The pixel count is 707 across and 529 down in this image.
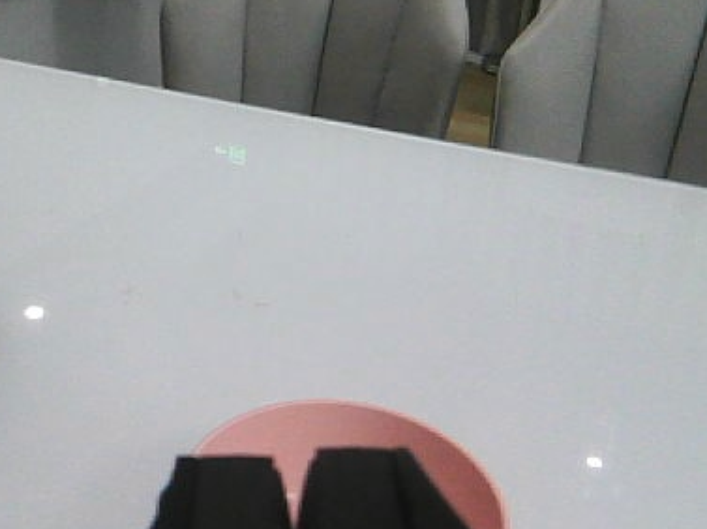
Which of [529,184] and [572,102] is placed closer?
[529,184]

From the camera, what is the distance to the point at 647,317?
66.1 centimetres

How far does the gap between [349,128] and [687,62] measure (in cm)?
58.1

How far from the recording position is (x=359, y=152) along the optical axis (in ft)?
2.950

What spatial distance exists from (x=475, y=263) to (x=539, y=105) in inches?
24.89

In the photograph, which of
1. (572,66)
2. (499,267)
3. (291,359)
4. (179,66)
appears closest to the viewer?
(291,359)

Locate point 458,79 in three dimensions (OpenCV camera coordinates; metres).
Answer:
(0.146, -0.258, 1.314)

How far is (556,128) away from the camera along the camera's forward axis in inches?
51.36

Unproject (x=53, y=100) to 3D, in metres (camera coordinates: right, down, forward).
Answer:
(-0.319, -0.175, 0.963)

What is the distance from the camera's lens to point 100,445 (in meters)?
0.475

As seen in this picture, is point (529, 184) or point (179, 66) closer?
point (529, 184)

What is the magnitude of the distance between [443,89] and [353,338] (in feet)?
2.583

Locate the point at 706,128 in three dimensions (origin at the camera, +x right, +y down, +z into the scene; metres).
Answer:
(0.472, -0.183, 1.302)

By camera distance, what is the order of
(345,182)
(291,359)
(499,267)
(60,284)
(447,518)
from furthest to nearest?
(345,182)
(499,267)
(60,284)
(291,359)
(447,518)

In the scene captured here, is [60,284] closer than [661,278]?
Yes

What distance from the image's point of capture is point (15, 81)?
1002 mm

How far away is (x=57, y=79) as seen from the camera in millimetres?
1022

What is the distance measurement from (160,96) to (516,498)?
678 millimetres

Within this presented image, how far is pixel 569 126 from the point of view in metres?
1.313

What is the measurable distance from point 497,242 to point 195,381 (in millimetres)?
306

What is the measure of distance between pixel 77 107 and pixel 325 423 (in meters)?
0.628

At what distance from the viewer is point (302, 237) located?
2.371 feet

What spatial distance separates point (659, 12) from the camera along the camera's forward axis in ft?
4.251
